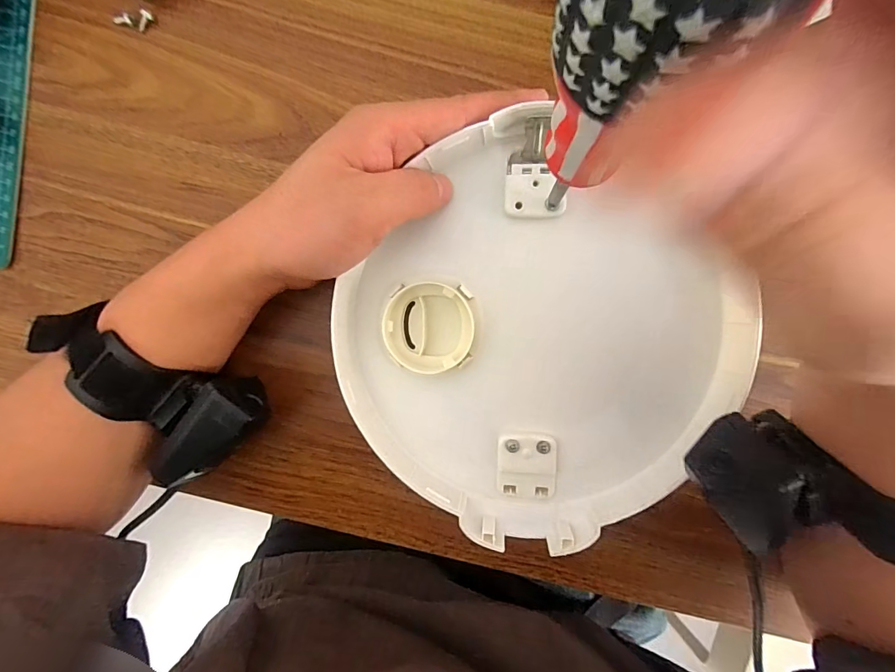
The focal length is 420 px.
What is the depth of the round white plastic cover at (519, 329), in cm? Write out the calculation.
Edge pixels: (407, 163), (702, 433)
Actual size ~ 21.5 cm
Size in the image = sqrt((702 - 407)**2 + (433 - 163)**2) = 400 px
Depth = focal length * actual size / size in the image = 420 * 21.5 / 400 = 22.6 cm
